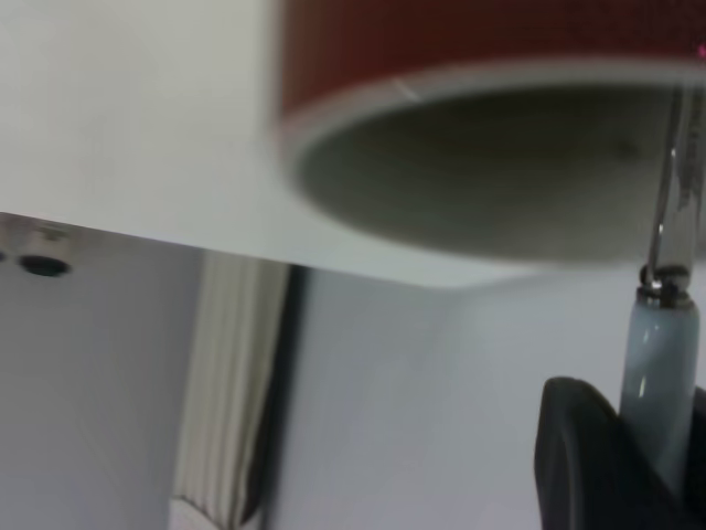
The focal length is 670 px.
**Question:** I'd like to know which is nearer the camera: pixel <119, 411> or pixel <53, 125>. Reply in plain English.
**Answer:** Pixel <53, 125> is in front.

